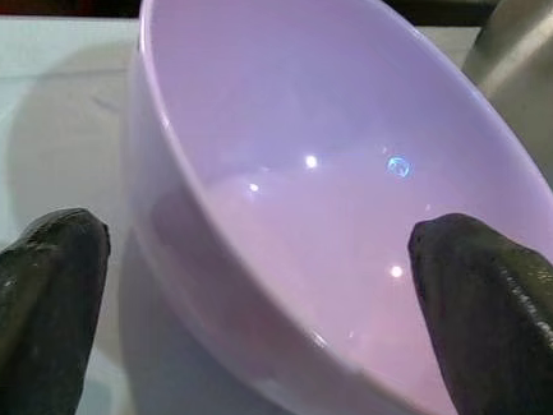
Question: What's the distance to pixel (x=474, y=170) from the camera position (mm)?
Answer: 193

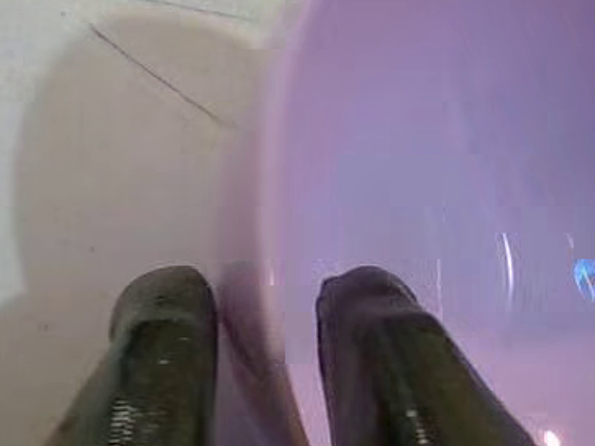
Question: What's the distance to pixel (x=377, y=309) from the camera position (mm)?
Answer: 79

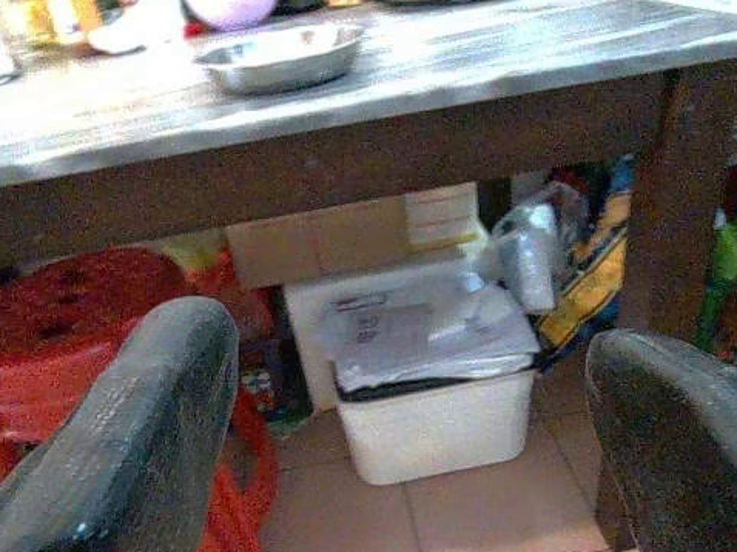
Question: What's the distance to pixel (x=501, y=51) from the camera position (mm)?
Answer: 558

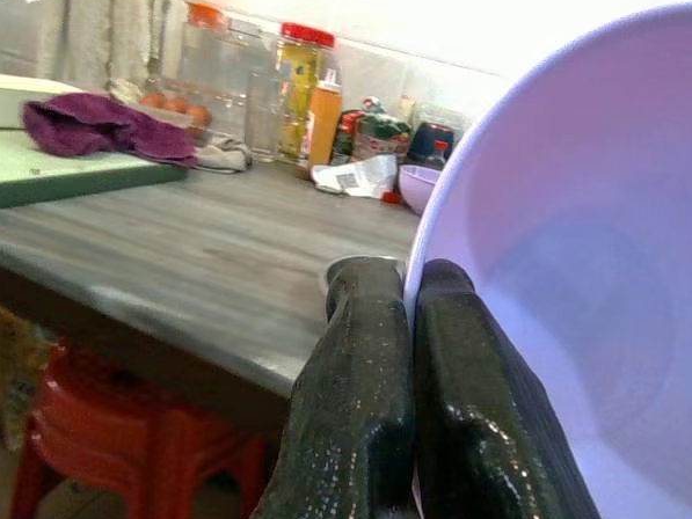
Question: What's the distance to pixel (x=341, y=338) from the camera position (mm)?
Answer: 67

